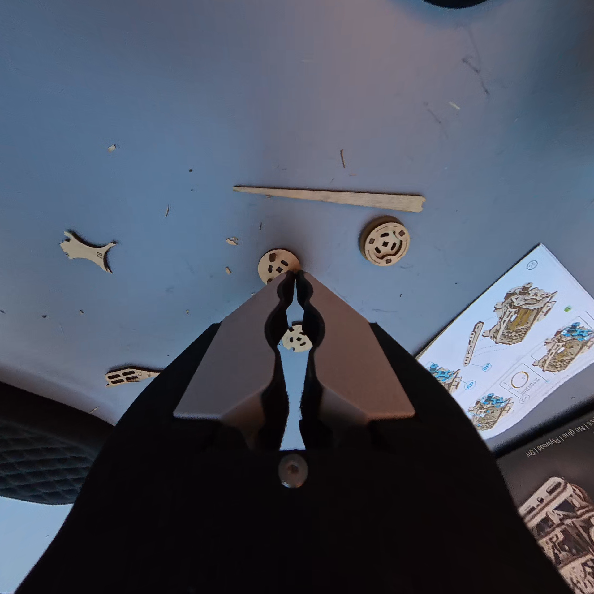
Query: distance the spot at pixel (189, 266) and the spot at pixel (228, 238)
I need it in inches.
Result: 1.2 inches
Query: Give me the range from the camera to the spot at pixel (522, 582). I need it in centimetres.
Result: 3.8 centimetres
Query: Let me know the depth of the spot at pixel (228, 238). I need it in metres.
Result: 0.144 metres
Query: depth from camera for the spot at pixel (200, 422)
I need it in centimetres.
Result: 6.3 centimetres
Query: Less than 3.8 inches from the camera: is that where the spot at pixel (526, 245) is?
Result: no
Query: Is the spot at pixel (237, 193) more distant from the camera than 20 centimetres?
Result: no
